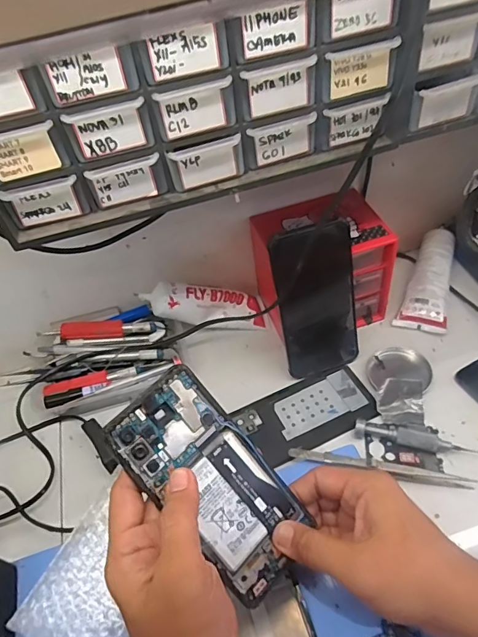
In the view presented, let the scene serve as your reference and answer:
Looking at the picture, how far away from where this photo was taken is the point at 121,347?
506 mm

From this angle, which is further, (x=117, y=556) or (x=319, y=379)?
(x=319, y=379)

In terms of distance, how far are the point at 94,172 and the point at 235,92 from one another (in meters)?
0.104

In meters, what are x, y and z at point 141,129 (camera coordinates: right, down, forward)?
(-0.062, -0.120, 0.287)

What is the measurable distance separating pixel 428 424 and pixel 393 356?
8.2cm

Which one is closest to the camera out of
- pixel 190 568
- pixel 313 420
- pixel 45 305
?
pixel 190 568

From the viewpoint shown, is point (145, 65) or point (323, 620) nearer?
point (145, 65)

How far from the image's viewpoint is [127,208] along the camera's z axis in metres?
0.316

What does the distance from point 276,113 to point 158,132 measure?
0.264 ft

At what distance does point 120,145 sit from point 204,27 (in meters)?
0.085

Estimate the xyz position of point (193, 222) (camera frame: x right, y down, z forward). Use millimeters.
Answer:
(-49, -105, 497)

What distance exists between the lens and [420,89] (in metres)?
0.313

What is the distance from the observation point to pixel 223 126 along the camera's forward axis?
300 mm

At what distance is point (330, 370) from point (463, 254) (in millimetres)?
243

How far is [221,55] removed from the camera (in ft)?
0.887

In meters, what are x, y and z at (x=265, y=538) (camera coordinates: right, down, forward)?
(0.018, 0.154, 0.317)

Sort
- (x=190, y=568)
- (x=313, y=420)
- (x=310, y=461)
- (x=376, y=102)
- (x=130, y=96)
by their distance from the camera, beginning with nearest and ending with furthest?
(x=190, y=568) < (x=130, y=96) < (x=376, y=102) < (x=310, y=461) < (x=313, y=420)

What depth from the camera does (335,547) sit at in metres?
0.279

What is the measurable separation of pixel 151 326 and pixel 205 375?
0.270ft

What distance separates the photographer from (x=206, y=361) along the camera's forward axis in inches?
20.52

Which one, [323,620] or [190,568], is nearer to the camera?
[190,568]

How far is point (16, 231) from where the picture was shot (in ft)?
1.016

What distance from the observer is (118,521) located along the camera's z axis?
0.911 feet
